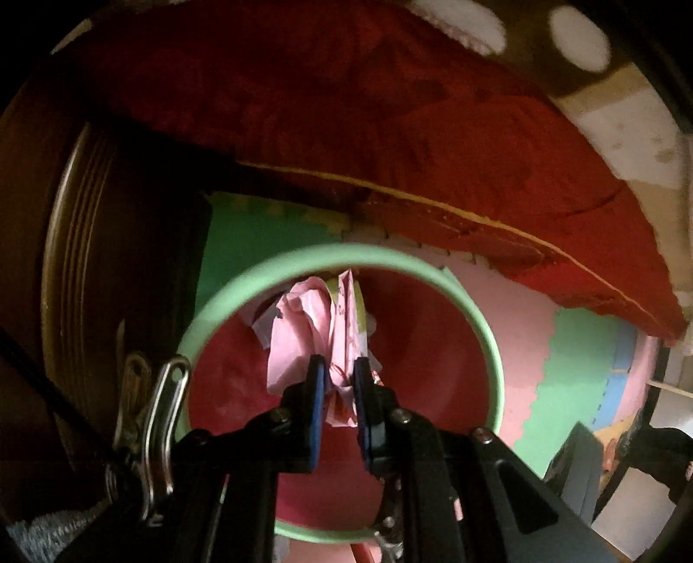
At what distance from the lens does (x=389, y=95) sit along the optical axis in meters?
0.095

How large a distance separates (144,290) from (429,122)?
281mm

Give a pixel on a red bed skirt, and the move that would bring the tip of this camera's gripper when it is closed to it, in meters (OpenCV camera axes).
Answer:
[390,130], offset (0.031, -0.126, -0.007)

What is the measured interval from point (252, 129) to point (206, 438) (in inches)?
6.33

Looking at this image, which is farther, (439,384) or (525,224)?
(439,384)

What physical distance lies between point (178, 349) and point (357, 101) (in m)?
0.160

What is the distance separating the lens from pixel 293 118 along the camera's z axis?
12.1 cm

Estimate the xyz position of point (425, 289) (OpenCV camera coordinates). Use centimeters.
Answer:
(6.6, -0.4, 18.6)

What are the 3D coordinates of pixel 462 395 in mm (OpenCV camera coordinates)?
(120, 94, 217)

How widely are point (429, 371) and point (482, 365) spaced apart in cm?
9.7

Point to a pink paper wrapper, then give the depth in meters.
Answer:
(303,334), 0.140 meters

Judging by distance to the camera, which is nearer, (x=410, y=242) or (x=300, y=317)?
(x=300, y=317)

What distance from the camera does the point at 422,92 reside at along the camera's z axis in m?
0.088

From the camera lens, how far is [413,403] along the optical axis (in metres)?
0.302

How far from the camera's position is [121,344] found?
0.611ft

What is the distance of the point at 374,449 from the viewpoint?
2.78 inches

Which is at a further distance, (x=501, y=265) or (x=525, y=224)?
(x=501, y=265)

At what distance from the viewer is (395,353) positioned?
35.2 cm

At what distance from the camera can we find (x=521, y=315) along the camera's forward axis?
17.86 inches
